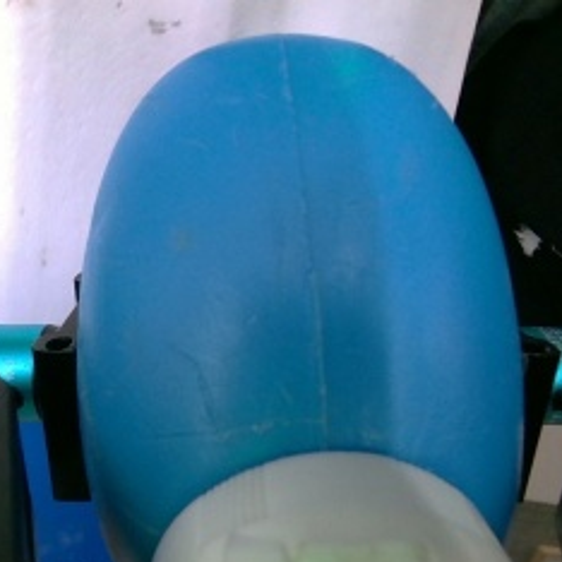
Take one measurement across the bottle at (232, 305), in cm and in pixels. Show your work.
True size ≈ 6.0 cm
Edges: (80, 305), (512, 305)
Size in the image = 512 − 80 = 432 px
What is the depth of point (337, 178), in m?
0.07
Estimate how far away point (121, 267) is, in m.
0.07
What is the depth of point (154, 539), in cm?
6.4
